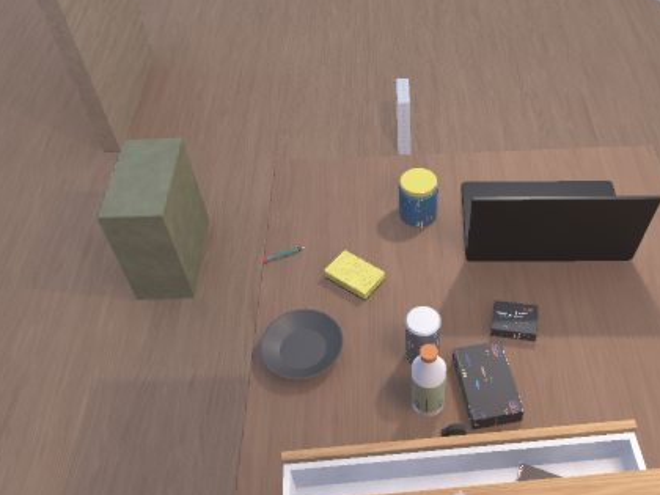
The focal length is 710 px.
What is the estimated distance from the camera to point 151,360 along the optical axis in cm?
255.9

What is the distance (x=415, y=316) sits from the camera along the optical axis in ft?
4.209

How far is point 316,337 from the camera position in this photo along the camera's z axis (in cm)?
141.8

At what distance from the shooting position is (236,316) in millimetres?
2650

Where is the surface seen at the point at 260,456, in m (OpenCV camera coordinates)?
(-0.122, 0.370, 1.267)

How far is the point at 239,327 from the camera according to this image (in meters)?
2.615

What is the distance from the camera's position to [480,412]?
1236mm

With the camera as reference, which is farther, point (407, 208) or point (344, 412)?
point (407, 208)

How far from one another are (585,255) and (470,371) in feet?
1.280

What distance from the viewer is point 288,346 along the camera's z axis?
1.411m

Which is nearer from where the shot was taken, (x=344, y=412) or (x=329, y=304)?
(x=344, y=412)

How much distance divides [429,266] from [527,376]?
0.326 meters

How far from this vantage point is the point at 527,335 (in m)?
1.352

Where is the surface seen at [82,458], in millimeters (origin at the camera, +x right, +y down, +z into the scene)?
(-785, 673, 2337)

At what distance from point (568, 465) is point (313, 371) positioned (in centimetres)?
56.0

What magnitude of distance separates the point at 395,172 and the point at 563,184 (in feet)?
1.316
